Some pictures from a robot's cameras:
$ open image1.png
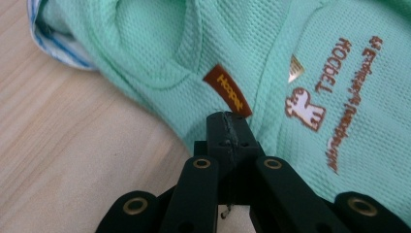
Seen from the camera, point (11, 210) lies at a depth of 10.1 centimeters.
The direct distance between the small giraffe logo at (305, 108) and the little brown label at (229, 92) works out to 3.8 centimeters.
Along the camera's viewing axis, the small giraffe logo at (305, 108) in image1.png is 10.2 centimeters out.
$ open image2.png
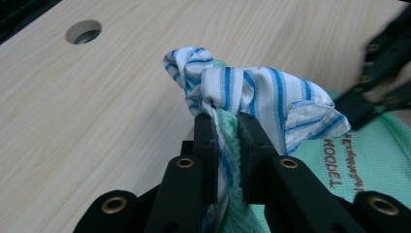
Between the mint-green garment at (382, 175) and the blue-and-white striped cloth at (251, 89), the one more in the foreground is the blue-and-white striped cloth.
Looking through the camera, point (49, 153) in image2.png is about 20.5 centimeters away.
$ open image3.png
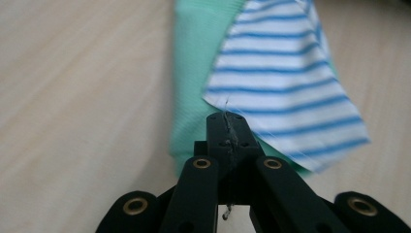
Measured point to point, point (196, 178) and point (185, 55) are 12.0 centimeters apart.
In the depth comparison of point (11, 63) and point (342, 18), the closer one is point (11, 63).
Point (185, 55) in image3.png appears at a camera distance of 16.4 centimeters.
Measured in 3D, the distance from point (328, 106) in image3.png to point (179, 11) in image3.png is 14.4 centimeters.
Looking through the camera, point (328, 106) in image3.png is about 16.2 centimeters away.
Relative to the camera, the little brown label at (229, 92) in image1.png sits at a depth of 9.7 centimeters.
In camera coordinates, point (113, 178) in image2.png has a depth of 19.1 centimeters.
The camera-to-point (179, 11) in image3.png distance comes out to 17.8 centimeters.
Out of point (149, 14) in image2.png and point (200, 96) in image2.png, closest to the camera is point (200, 96) in image2.png.
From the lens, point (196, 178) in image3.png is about 6.4 centimeters away.
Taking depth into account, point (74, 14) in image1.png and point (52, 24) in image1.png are 2.1 centimeters apart.
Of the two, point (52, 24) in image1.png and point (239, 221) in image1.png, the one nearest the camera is point (239, 221) in image1.png.
